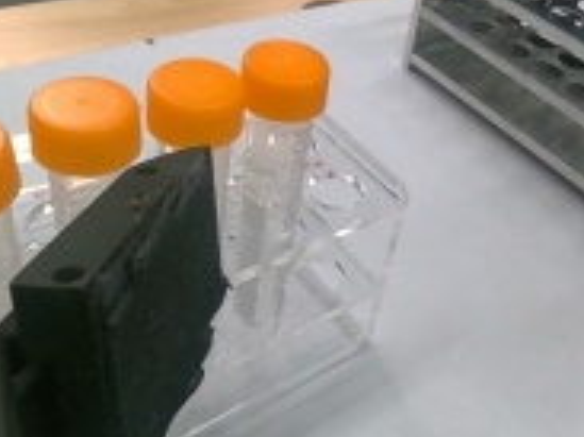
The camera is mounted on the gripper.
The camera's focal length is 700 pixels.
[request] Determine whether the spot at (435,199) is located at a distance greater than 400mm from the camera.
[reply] No.
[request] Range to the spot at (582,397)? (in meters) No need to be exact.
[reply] I'd say 0.25m.
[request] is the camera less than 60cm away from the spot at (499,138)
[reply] Yes.
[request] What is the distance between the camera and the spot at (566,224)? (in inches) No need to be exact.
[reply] Estimated at 12in.
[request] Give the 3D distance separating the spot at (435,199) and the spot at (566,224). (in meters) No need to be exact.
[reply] Approximately 0.06m.
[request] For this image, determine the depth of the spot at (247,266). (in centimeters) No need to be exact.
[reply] It's about 19cm away.
